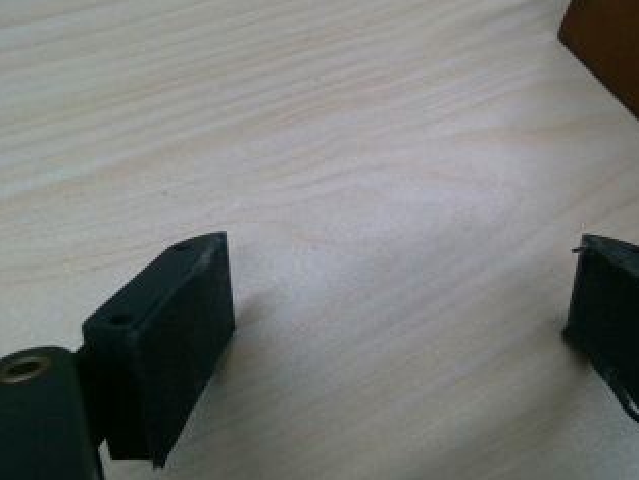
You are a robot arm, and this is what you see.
Prompt: please estimate depth for pixel (64, 436)
In mm, please.
Response: 52 mm

Prompt: Depth reading at pixel (572, 397)? In mm, please.
Response: 89 mm

Prompt: Is pixel (125, 54) farther from the camera than pixel (578, 301), or is it the other way around?
Response: Pixel (125, 54)

